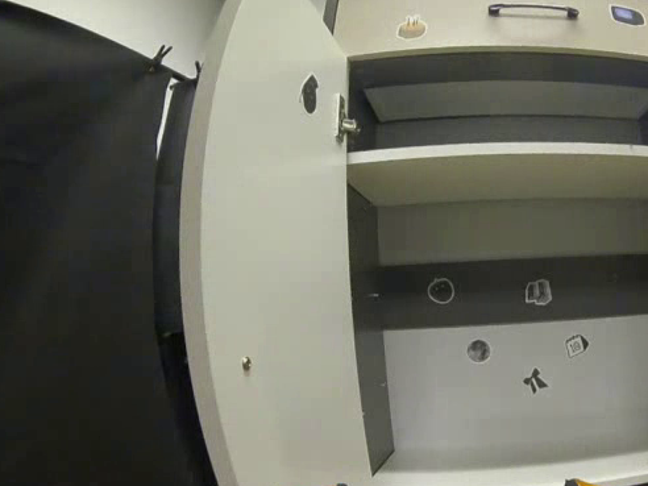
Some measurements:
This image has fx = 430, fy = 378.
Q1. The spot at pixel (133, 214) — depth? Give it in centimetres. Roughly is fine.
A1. about 47 centimetres

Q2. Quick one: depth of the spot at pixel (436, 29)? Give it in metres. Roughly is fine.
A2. about 0.26 metres

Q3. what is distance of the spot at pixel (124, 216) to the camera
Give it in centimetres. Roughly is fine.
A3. about 46 centimetres

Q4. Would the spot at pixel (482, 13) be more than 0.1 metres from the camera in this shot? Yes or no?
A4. yes

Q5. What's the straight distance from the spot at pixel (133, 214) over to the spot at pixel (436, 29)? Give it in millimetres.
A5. about 388 millimetres

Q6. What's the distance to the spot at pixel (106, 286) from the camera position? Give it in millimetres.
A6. about 426 millimetres

